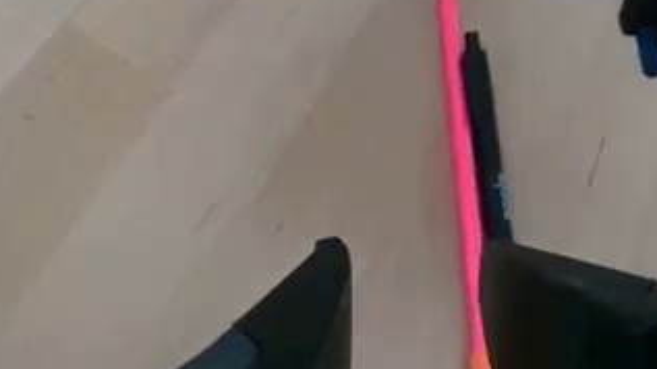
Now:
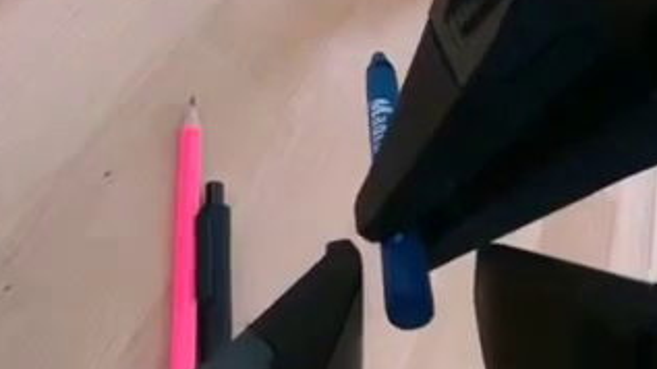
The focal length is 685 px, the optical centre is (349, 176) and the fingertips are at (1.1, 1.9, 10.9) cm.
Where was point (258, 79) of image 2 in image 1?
out of view
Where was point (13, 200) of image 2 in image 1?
[322, 62]
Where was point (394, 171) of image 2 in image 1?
out of view
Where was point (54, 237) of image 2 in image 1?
[357, 87]
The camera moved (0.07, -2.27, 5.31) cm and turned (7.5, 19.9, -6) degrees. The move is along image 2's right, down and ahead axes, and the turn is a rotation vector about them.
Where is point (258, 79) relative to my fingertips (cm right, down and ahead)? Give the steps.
In image 1: out of view, so can't triangulate
Depth ≈ 26.9 cm
Right of the camera = (x - centre x) × depth / focal length = (258 - 349) × 26.9 / 685 = -3.6 cm
Down from the camera = (y - centre y) × depth / focal length = (79 - 176) × 26.9 / 685 = -3.8 cm
Offset = (right, down, depth) - fingertips = (-3.6, -3.8, 26.9) - (1.1, 1.9, 10.9) = (-4.7, -5.7, 16.0) cm
Is that point where the fingertips would close? no
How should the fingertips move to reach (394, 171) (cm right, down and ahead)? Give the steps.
In image 1: out of view, so can't triangulate
Depth ≈ 11.8 cm
Right of the camera = (x - centre x) × depth / focal length = (394 - 349) × 11.8 / 685 = 0.8 cm
Down from the camera = (y - centre y) × depth / focal length = (171 - 176) × 11.8 / 685 = -0.1 cm
Offset = (right, down, depth) - fingertips = (0.8, -0.1, 11.8) - (1.1, 1.9, 10.9) = (-0.3, -2.0, 0.9) cm
Is that point where the fingertips would close? no
